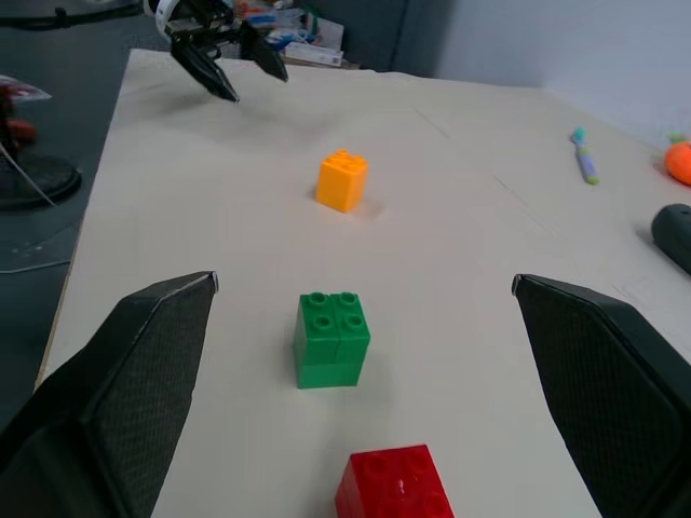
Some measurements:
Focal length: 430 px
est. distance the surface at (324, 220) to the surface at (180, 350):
26.3 cm
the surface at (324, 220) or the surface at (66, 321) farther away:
the surface at (324, 220)
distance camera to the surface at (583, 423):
7.4 cm
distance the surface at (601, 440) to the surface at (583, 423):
0.5 cm
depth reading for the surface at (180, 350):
8.0 cm
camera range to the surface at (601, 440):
6.9 cm
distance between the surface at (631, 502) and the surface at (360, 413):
15.3 cm
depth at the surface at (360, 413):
20.7 cm
